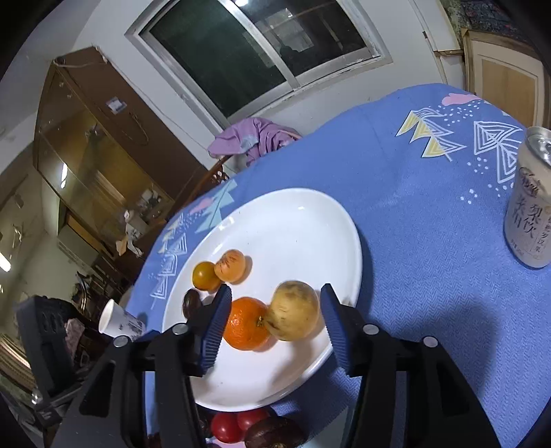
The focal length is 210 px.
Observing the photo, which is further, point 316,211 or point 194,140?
point 194,140

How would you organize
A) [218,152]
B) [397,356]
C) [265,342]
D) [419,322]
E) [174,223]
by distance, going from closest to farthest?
[397,356]
[419,322]
[265,342]
[174,223]
[218,152]

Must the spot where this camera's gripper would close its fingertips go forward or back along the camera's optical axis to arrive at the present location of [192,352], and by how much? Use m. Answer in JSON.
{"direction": "back", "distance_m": 0.062}

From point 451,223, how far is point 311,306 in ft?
0.48

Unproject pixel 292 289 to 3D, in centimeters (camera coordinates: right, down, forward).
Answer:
(1.0, 3.7, 14.1)

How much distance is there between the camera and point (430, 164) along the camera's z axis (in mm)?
187

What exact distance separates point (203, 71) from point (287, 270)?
1441mm

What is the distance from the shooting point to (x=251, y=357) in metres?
0.17

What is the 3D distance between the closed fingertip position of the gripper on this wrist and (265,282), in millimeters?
98

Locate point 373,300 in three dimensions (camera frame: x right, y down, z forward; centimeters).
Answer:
(7.7, 5.2, 15.2)

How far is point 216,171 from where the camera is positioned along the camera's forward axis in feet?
3.52

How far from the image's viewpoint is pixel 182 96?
102.3 centimetres

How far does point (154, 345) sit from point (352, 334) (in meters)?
0.07

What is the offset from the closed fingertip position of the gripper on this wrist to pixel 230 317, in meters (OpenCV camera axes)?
(-0.037, 0.028, 0.025)

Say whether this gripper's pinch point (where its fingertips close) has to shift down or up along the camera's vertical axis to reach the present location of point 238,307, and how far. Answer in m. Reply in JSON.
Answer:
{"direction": "down", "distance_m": 0.020}

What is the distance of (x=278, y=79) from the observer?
1.04m

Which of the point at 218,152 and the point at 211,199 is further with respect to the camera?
the point at 218,152

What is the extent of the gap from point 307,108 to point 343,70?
33.2 centimetres

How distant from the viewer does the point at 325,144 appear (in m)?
0.34

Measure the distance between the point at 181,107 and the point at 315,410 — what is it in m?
1.47

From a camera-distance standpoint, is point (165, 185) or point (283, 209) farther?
point (165, 185)

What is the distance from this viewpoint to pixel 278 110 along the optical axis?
1.07 m

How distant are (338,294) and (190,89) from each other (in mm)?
1491

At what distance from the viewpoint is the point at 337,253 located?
180 mm

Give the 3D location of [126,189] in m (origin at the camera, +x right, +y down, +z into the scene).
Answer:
(-1.007, -0.305, 1.133)

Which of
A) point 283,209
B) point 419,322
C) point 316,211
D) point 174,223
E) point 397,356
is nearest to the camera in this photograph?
point 397,356

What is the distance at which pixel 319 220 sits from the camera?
215mm
